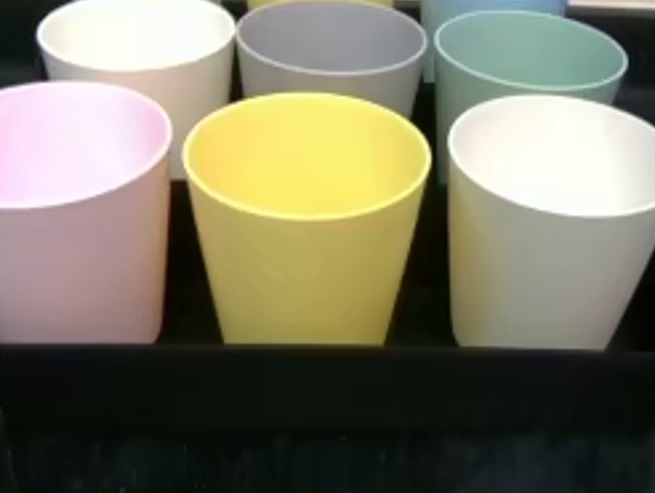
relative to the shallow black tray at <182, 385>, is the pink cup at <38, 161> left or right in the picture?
left

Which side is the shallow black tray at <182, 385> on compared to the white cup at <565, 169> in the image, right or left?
left

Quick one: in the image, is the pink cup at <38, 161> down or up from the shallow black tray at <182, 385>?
up

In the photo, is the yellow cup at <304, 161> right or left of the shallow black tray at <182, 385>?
right

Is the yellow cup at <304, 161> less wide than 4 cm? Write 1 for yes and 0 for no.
0

